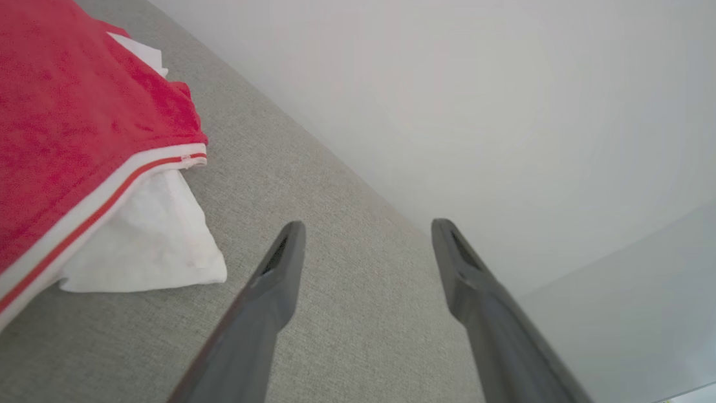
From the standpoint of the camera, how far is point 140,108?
188 millimetres

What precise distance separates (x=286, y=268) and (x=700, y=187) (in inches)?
35.71

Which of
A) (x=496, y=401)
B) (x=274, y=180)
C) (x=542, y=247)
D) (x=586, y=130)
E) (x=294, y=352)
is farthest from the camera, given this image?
(x=542, y=247)

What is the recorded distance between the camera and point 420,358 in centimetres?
30.7

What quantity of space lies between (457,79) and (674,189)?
21.09 inches

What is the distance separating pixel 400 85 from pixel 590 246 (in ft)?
1.93

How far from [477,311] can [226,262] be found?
194 mm

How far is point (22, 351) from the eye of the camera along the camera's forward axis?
0.462ft

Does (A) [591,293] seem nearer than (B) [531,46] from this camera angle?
No

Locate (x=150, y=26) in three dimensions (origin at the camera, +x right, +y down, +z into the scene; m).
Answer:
(-0.223, -0.188, 0.333)

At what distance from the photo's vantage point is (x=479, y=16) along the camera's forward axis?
0.46 m

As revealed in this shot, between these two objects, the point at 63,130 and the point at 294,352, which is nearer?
the point at 63,130

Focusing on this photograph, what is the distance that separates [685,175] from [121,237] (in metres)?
0.91

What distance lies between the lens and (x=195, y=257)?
208 mm

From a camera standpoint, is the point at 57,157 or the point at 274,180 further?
the point at 274,180

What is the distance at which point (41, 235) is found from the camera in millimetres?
130

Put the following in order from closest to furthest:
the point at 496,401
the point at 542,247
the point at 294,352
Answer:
1. the point at 496,401
2. the point at 294,352
3. the point at 542,247

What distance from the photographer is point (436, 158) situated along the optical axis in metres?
0.61

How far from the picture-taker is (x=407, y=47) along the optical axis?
1.624ft

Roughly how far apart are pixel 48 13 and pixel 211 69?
235 mm

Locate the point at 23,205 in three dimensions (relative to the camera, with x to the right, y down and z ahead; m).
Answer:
(-0.130, 0.002, 0.124)

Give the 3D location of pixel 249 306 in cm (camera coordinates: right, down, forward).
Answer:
(-2.5, 2.4, 7.7)

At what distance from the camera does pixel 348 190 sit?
403mm
